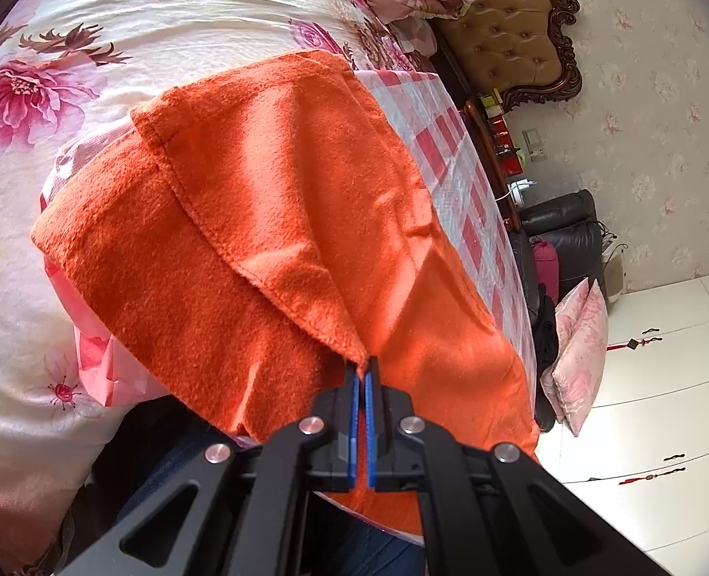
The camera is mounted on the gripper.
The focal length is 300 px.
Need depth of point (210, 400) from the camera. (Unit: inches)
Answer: About 3.3 inches.
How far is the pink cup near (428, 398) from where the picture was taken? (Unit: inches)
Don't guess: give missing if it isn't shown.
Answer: missing
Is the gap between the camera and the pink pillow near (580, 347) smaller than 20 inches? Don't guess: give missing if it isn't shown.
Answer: Nope.
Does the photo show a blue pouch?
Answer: Nope.
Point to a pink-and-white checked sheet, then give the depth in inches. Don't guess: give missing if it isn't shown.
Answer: (458, 175), 13.6 inches
